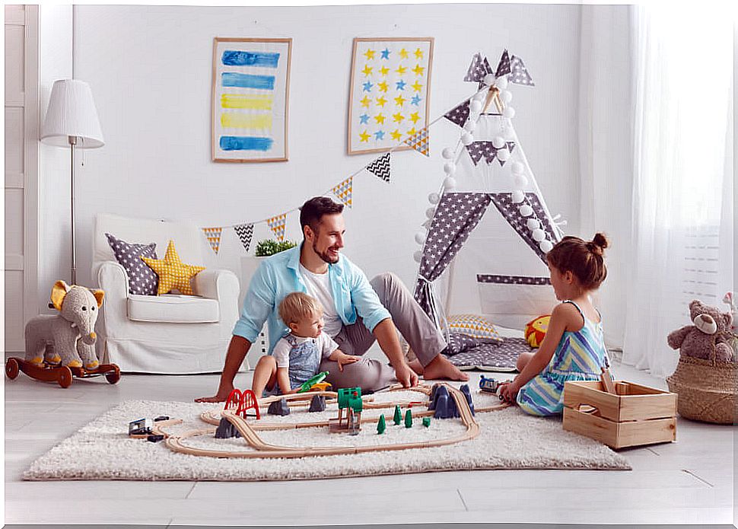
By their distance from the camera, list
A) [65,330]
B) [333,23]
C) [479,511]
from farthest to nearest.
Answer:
[333,23], [65,330], [479,511]

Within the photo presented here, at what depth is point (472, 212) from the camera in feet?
11.2

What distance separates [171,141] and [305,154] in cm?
77

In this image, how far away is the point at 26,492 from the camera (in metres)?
1.40

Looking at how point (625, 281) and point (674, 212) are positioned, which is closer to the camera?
point (674, 212)

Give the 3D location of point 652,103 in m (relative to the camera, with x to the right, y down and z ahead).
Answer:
(1.29, -0.73, 3.21)

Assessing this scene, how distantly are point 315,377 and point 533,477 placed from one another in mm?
931

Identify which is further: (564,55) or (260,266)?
(564,55)

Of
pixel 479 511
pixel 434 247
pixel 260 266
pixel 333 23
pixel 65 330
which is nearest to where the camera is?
pixel 479 511

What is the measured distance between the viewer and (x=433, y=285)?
3416 mm

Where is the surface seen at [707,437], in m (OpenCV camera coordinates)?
(0.92, 0.47, 1.91)

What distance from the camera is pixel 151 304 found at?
3.02 m

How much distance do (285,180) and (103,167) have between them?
1.02 m

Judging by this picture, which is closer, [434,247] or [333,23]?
[434,247]

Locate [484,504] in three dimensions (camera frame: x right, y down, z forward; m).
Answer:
(0.22, 0.46, 1.35)

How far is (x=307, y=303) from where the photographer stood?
2225mm

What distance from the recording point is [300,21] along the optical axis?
4113 mm

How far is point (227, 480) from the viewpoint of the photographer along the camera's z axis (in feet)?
4.79

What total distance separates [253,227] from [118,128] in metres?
0.97

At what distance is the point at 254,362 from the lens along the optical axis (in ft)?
11.1

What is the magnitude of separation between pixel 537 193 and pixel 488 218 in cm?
35

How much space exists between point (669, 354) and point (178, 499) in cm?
224

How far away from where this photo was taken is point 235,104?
405 centimetres
